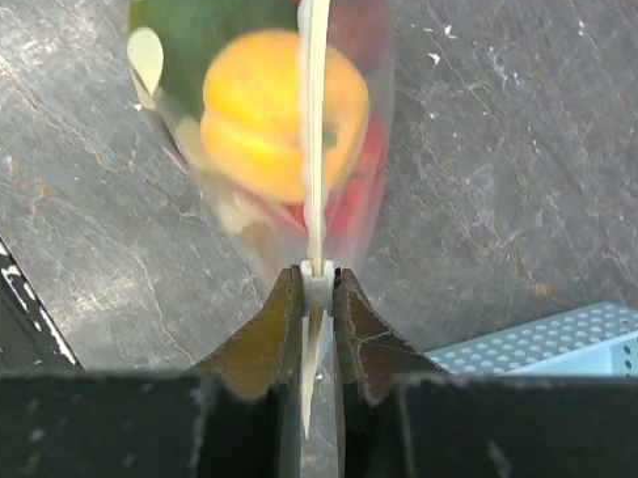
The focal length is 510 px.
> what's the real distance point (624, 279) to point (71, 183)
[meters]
0.491m or so.
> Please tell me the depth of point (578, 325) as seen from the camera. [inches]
The depth is 17.1in.
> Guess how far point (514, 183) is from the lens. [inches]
The depth is 17.3in.
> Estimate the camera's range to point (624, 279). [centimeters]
48.6cm.
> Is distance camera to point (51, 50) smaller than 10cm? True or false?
False
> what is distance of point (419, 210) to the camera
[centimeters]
Maybe 42.4cm.
